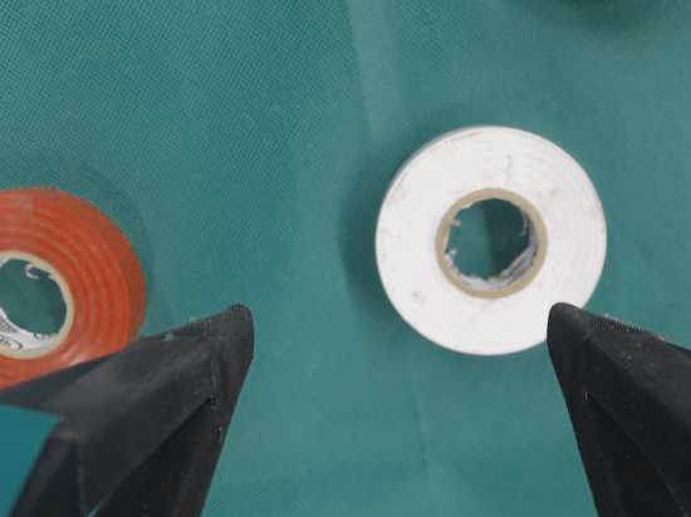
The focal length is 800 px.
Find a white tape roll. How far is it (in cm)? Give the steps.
Pixel: (470, 314)
Opposite edges: (376, 240), (604, 240)
Span in pixels = 604 − 376 = 228 px
True span ≈ 7.5 cm
Distance = focal length × true span ÷ span in pixels = 800 × 7.5 ÷ 228 = 26.3 cm
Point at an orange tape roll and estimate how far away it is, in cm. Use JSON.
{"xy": [52, 231], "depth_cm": 26.0}
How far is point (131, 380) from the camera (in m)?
0.11
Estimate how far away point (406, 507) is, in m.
0.30
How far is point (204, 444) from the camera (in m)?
0.14
